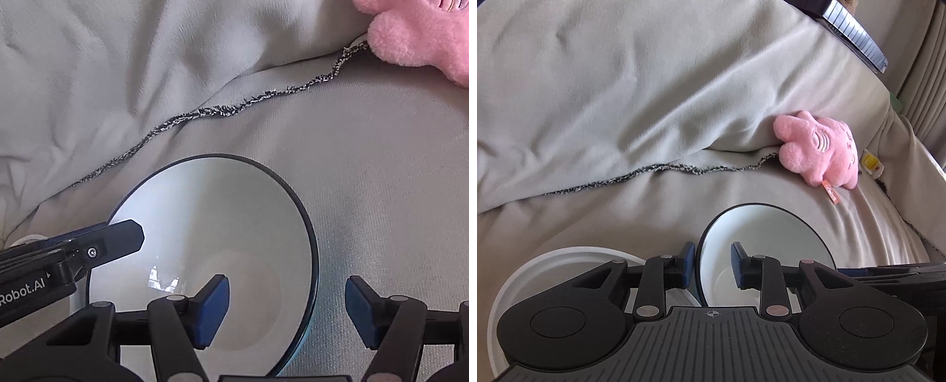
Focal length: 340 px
Ranking the grey blanket at x=416, y=191 and the bowl at x=208, y=259 by depth, the farther comes out as the grey blanket.
Weighing point x=261, y=228 against point x=450, y=122 for camera distance, the nearer is point x=261, y=228.
The straight-line distance between the bowl at x=208, y=259 and the grey blanket at x=416, y=191 is fifteen centimetres.
Measured from the camera, point x=384, y=96 sits behind point x=156, y=177 by six centimetres.
The z-distance from the camera to point x=462, y=138 is twenty-one centimetres.
The distance between the lens and point x=392, y=219 is twenty centimetres.
In this image, the depth of point x=222, y=165 is roughly sixteen centimetres.
Straight-line distance, point x=392, y=219 to point x=462, y=138: nine centimetres.
